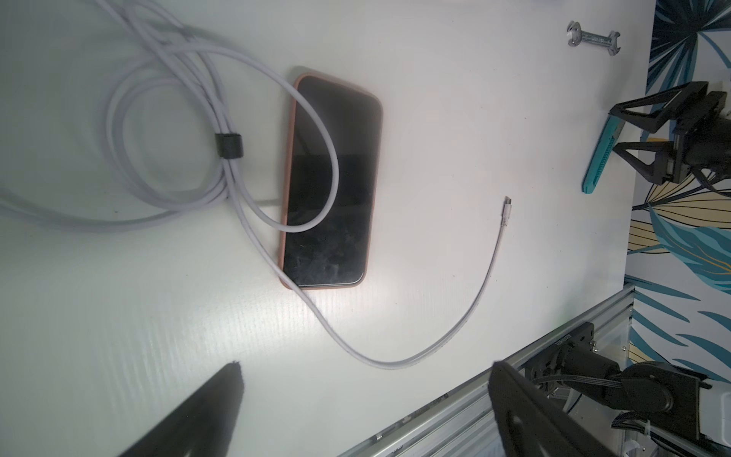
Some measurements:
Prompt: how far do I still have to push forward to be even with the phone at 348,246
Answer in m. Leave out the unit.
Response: 0.119

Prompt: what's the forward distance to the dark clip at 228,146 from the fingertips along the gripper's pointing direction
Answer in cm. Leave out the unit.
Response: 10.1

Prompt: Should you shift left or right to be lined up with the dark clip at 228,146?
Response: left

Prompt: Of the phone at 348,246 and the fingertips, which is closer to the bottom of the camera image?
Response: the fingertips

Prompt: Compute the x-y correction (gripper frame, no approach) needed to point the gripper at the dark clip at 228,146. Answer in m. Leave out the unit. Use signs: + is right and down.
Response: (-0.085, -0.058)

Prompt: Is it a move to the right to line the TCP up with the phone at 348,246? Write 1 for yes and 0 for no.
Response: 0

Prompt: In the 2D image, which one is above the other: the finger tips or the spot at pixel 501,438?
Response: the finger tips

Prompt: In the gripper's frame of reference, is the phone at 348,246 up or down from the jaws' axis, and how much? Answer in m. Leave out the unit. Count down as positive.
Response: 0.021

